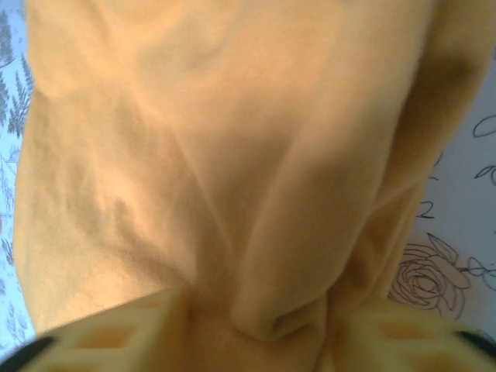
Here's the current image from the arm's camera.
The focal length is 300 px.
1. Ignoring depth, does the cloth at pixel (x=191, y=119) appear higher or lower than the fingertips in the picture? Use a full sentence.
The cloth at pixel (x=191, y=119) is higher in the picture.
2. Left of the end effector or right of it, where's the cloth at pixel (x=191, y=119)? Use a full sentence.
With respect to the fingers, the cloth at pixel (x=191, y=119) is located on the left.
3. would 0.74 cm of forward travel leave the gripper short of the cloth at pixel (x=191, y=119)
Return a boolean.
true
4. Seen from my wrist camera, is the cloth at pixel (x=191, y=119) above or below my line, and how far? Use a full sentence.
Measured in the wrist cam image, the cloth at pixel (x=191, y=119)'s vertical distance from the end effector's aim line is 5.2 cm up.
